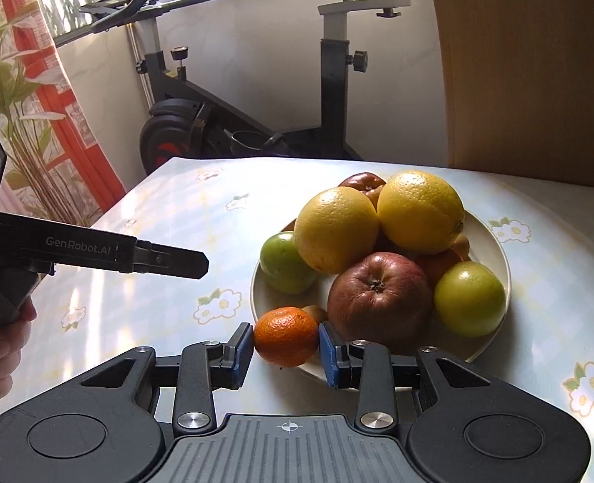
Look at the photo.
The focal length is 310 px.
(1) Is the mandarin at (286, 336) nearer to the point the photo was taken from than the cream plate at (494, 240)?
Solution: Yep.
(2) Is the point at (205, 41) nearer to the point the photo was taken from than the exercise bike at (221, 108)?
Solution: Nope.
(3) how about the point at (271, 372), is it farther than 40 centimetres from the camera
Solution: Nope.
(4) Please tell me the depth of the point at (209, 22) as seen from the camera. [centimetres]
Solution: 90.7
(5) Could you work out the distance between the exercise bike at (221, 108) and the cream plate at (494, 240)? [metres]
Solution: 0.827
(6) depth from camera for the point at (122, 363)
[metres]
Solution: 0.075
